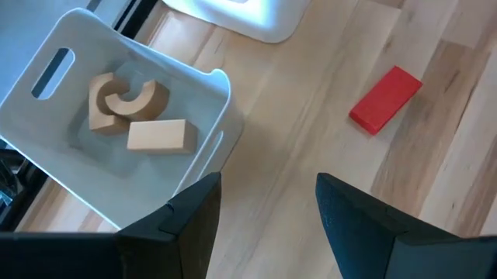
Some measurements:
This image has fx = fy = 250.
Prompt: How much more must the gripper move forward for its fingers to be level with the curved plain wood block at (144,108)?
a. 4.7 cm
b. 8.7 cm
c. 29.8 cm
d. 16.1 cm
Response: d.

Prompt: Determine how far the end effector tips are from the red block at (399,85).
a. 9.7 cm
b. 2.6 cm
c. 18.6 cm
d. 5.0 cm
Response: c.

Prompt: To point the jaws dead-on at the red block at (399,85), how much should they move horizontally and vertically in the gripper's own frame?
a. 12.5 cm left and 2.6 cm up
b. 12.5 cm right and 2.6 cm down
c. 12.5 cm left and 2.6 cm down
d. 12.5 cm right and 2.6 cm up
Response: d.

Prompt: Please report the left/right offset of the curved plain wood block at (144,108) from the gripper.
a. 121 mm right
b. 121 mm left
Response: b.

